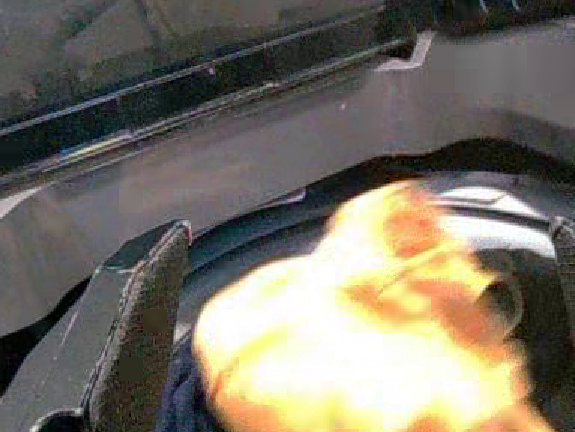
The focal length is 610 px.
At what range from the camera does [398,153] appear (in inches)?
16.95

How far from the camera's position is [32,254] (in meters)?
0.34

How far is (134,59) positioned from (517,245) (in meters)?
0.28

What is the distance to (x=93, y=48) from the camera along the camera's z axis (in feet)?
1.19

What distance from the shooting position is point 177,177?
0.37 m

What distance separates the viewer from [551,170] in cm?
41.8

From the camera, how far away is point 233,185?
389mm

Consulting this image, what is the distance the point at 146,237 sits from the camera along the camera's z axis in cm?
10.2

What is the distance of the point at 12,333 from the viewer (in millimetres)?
346

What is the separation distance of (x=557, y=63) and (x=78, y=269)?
1.029ft

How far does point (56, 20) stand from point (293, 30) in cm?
14.0

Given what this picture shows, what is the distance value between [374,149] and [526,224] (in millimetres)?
121

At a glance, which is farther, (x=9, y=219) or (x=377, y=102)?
(x=377, y=102)

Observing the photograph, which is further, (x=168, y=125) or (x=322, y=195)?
(x=322, y=195)

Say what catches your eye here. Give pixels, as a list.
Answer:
- garment [392, 360]

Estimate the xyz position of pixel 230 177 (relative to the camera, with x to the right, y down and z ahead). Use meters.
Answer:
(-0.036, -0.025, 0.386)

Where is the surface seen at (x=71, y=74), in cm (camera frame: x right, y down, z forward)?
(-13.0, -8.6, 36.4)

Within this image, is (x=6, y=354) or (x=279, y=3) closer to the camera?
(x=6, y=354)
